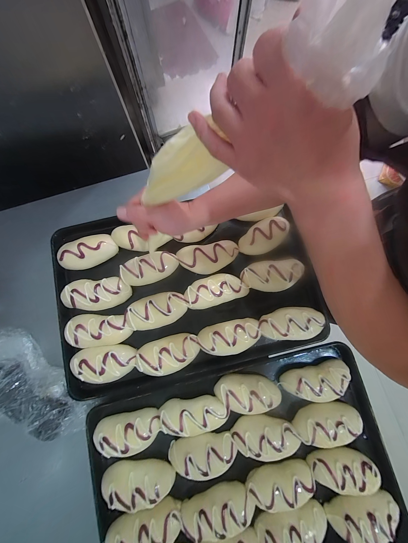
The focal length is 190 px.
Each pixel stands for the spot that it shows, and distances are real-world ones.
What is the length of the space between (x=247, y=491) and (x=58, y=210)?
0.772m

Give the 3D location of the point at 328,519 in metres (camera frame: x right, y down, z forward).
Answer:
(0.248, 0.496, 0.381)

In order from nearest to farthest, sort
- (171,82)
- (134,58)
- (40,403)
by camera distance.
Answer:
(40,403) < (134,58) < (171,82)

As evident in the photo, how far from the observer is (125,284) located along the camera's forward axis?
453mm

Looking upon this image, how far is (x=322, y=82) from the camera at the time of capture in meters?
0.114

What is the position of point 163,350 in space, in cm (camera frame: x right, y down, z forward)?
(-8.6, 16.9, 40.9)

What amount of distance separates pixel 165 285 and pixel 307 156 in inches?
14.95

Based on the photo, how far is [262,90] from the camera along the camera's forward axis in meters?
0.138

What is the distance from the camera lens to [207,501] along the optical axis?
1.252ft

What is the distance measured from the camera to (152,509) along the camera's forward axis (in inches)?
14.86

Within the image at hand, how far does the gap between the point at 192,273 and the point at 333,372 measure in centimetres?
38.1

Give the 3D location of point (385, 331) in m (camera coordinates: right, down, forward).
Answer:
(0.178, 0.058, 0.187)

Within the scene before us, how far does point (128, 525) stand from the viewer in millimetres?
362

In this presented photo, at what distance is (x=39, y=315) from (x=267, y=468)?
68.1cm

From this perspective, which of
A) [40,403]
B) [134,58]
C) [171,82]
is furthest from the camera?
[171,82]

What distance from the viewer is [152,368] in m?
0.407

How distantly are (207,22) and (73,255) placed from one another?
2.330 metres

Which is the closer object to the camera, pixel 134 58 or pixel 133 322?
pixel 133 322

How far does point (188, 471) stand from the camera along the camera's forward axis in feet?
1.231

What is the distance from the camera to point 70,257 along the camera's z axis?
447mm

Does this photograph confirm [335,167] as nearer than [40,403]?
Yes

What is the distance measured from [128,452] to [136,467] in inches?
1.46
